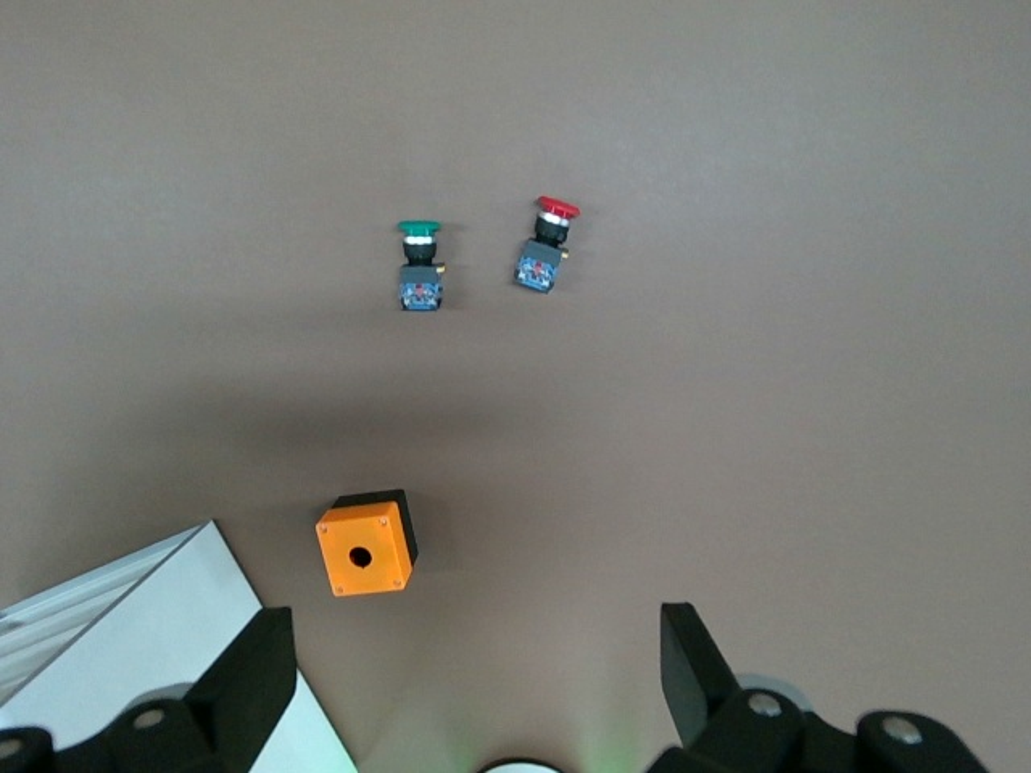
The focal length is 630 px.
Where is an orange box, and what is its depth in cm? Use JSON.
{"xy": [366, 538], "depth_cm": 58.1}
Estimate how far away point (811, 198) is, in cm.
53.8
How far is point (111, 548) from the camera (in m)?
0.672
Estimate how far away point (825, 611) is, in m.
0.638
